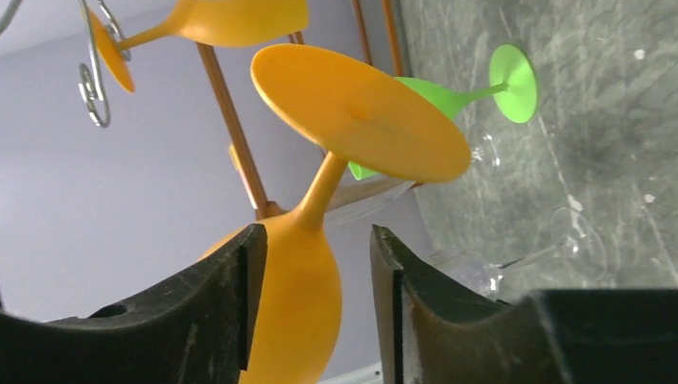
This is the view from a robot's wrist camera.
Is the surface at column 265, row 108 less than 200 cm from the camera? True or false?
true
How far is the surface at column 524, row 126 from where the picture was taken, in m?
0.391
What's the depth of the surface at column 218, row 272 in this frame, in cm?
9.7
